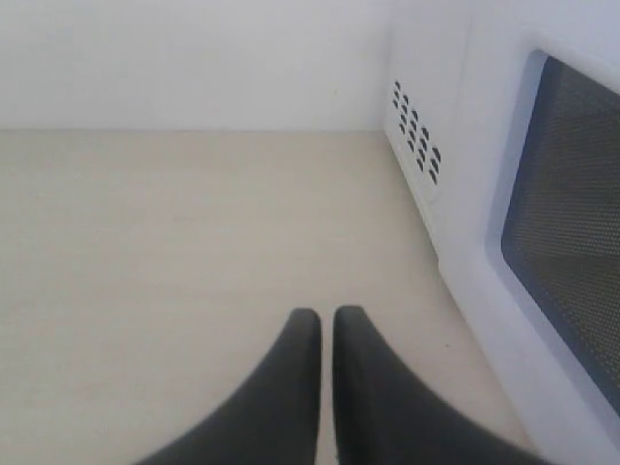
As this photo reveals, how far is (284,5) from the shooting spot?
23.07 inches

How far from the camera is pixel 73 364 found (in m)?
0.358

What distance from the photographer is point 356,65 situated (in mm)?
631

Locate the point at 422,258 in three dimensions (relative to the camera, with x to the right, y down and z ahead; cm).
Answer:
(9.3, 2.1, 46.4)

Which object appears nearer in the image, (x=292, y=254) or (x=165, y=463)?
(x=165, y=463)

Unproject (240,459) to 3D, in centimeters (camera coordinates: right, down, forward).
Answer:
(-0.7, 2.4, 6.2)

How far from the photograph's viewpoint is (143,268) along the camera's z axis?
442 millimetres

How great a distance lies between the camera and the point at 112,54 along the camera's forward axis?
1.974 feet

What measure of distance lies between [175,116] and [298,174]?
0.563 feet

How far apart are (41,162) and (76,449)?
14.36 inches

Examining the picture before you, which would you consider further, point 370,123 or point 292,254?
point 370,123

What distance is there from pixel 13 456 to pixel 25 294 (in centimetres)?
13.8

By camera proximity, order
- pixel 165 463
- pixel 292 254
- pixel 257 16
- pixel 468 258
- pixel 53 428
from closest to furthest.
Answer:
1. pixel 165 463
2. pixel 53 428
3. pixel 468 258
4. pixel 292 254
5. pixel 257 16

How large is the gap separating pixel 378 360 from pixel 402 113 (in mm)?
487

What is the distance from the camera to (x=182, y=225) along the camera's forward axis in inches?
19.47

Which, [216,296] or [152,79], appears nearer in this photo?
[216,296]

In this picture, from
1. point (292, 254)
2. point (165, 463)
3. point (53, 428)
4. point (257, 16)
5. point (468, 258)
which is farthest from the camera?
point (257, 16)

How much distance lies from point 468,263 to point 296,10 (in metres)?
0.348

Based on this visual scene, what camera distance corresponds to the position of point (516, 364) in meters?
0.326

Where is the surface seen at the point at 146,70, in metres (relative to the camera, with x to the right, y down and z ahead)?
(-0.177, -0.175, 0.614)

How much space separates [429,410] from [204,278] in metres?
0.370

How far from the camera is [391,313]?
16.02 inches

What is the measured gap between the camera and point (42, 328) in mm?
384
